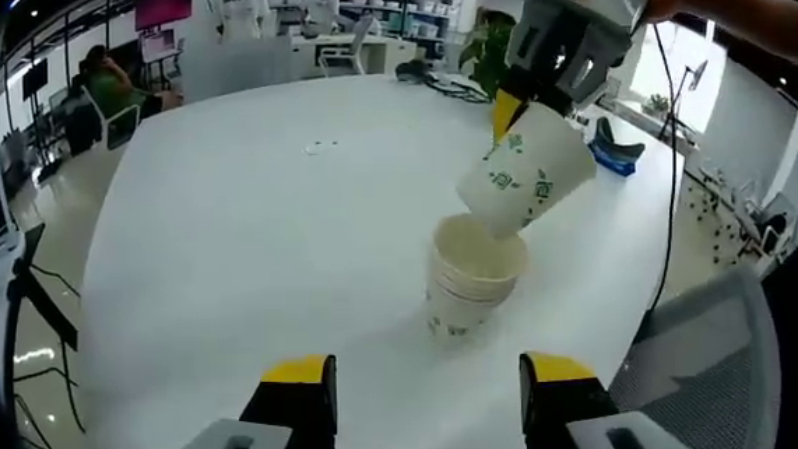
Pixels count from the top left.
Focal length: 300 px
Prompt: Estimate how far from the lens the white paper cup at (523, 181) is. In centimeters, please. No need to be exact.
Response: The distance between the lens and the white paper cup at (523, 181) is 18 centimeters.

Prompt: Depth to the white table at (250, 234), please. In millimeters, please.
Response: The white table at (250, 234) appears at a camera distance of 335 millimeters.

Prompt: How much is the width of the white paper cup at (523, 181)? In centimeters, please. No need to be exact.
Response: Measured across, the white paper cup at (523, 181) comes to 6 centimeters.

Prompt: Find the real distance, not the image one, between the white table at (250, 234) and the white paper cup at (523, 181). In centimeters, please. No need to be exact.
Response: Going straight from the white table at (250, 234) to the white paper cup at (523, 181) covers 33 centimeters.

